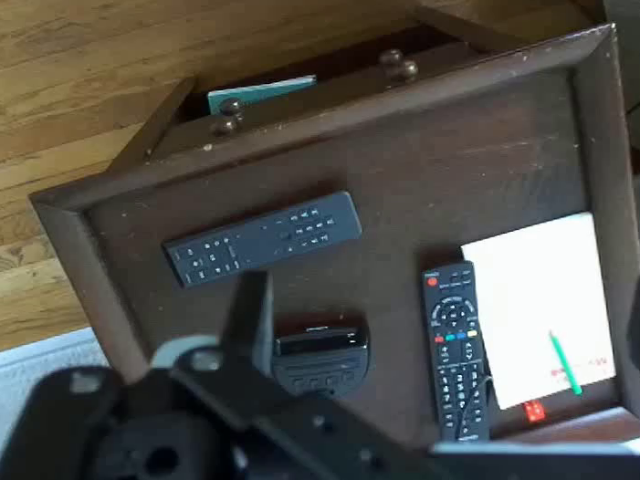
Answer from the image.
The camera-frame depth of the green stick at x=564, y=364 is 68cm.
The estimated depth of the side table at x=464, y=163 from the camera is 61cm.
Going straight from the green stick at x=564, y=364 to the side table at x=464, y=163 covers 24cm.
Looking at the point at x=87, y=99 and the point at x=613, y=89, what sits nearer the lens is the point at x=613, y=89.
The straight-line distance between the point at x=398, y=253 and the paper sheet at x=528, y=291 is 13cm.
